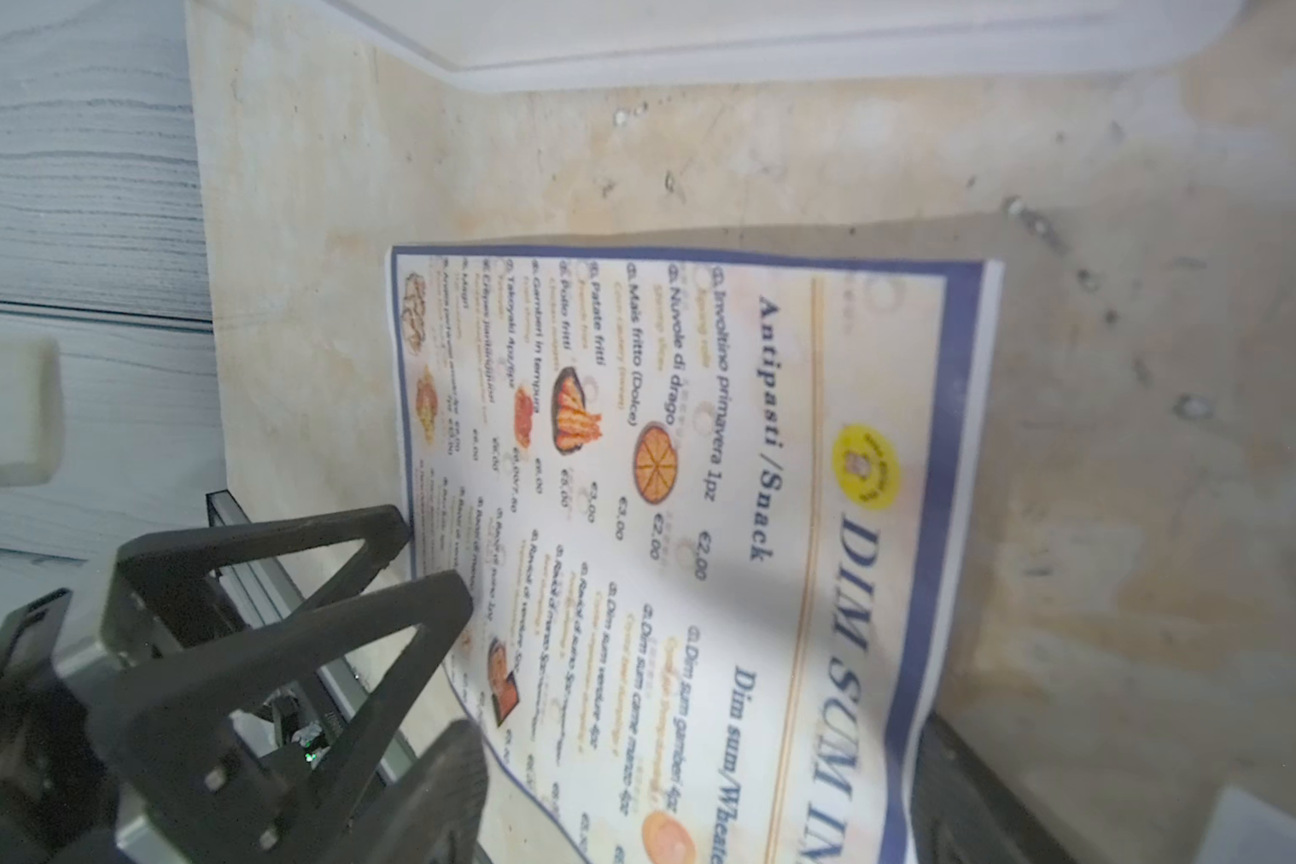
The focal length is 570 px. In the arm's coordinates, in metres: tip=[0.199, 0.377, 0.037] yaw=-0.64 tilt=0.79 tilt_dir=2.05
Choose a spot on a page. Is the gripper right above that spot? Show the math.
Page: pixel (693, 429)
Spot straight below the gripper: (777, 671)
Error right in the image ~ -0.021 m
Error up in the image ~ 0.042 m
Image right, in the arm's axes = (cos(yaw), sin(yaw)) = (cos(-0.64), sin(-0.64)) = (0.802, -0.597)
Image up, in the arm's axes = (-sin(yaw), cos(yaw)) = (0.597, 0.802)
Move = error right * image right + error up * image up = -0.021 * (0.802, -0.597) + 0.042 * (0.597, 0.802) = (0.008, 0.046) m
Goal = tip + move = (0.199, 0.377) + (0.008, 0.046) = (0.207, 0.423) m
Distance to move = sqrt(0.008**2 + 0.046**2) = 0.047 m
Lined up (within 0.02 m)? 0.047 >= 0.02, so no
